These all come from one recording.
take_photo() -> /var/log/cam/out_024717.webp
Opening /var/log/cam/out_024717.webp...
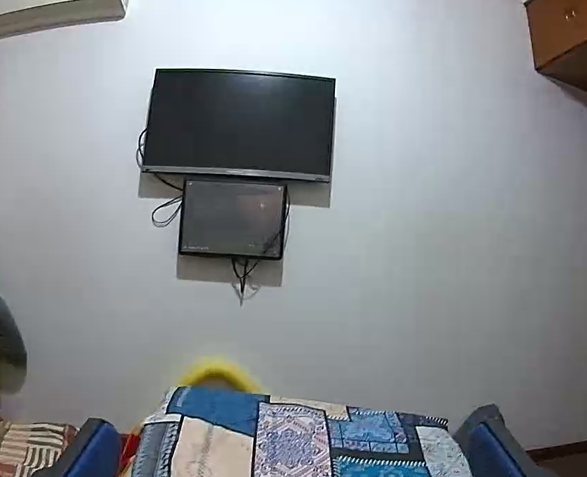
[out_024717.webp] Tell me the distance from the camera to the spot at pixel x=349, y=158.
173 centimetres
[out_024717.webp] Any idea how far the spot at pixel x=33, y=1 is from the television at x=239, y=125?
120 centimetres
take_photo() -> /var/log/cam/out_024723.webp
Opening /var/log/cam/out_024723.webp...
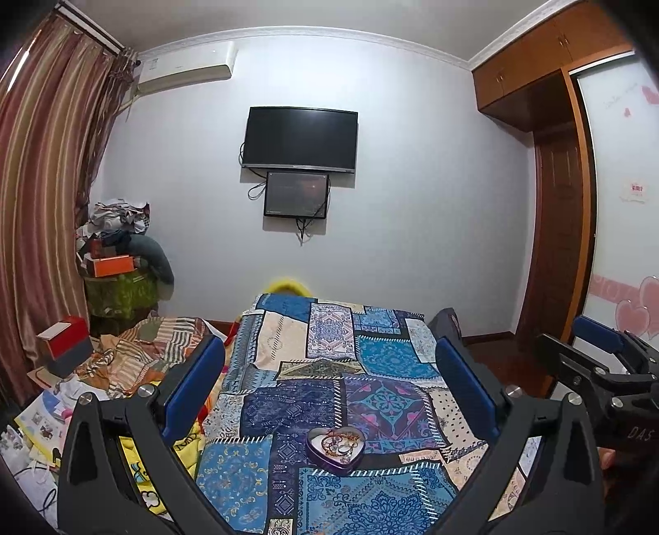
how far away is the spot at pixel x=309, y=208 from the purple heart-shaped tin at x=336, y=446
138 centimetres
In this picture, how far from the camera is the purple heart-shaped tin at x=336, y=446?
34 centimetres
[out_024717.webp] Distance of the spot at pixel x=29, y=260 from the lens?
157 centimetres
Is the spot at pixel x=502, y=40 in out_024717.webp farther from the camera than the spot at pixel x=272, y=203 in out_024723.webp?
yes
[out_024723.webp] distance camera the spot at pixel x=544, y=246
159 centimetres
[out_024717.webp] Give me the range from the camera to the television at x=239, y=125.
162 centimetres
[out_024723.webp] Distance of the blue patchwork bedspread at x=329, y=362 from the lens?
70 centimetres
